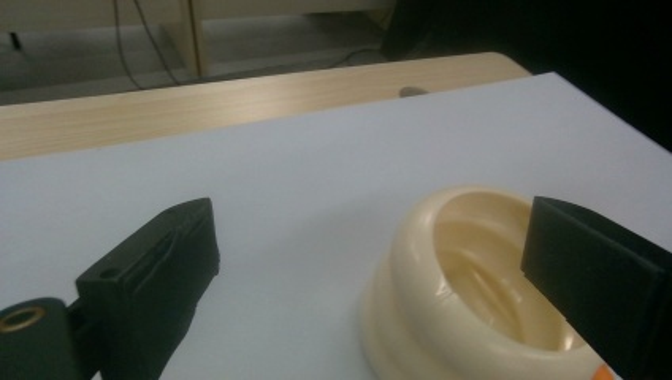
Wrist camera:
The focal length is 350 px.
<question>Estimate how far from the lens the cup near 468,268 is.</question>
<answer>225 mm.</answer>
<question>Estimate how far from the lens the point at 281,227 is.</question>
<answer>256 mm.</answer>
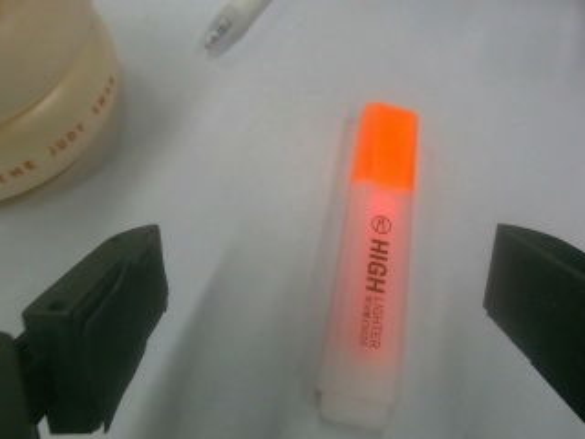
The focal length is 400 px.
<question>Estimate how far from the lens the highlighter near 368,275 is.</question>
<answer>131 mm.</answer>
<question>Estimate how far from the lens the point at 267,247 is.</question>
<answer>147 mm.</answer>
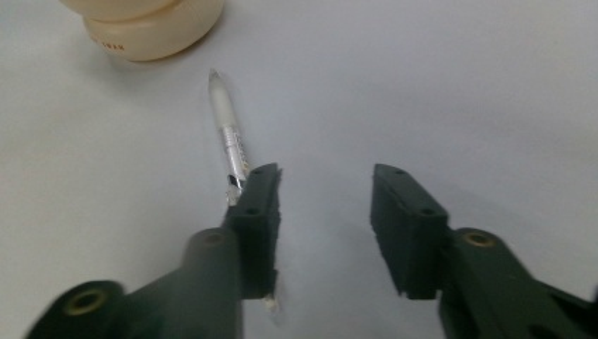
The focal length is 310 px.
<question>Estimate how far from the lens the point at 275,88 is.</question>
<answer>186 mm.</answer>
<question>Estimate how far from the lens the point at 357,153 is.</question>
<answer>155 mm.</answer>
